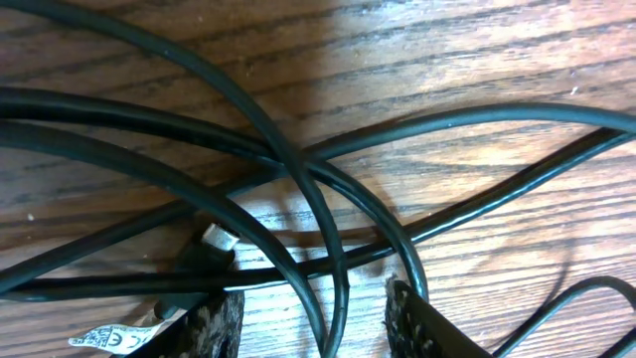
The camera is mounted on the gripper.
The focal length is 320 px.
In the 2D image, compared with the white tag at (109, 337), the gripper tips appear higher.
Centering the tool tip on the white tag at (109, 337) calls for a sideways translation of 6.0 centimeters left.
